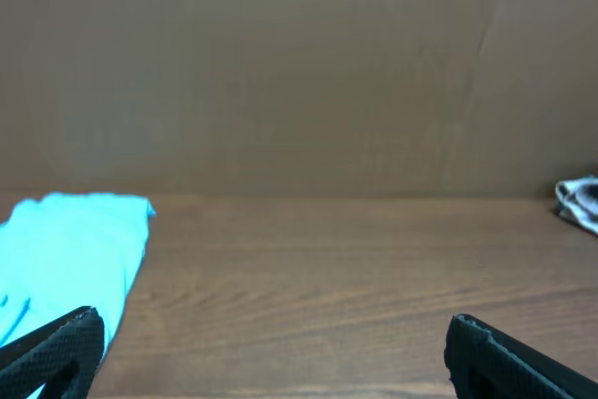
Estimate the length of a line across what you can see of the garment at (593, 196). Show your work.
Actual size ≈ 8.6 cm
Endpoints: (593, 177), (593, 232)
Size in the image = 232 − 177 = 55 px
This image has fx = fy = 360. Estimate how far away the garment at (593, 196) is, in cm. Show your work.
Depth = focal length × actual size ÷ size in the image = 360 × 8.6 ÷ 55 = 56.3 cm
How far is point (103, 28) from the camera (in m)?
0.469
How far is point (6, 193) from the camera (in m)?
0.568
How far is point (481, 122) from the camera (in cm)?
60.3
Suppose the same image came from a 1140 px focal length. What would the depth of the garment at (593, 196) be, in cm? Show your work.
Depth = focal length × actual size ÷ size in the image = 1140 × 8.6 ÷ 55 = 178.3 cm
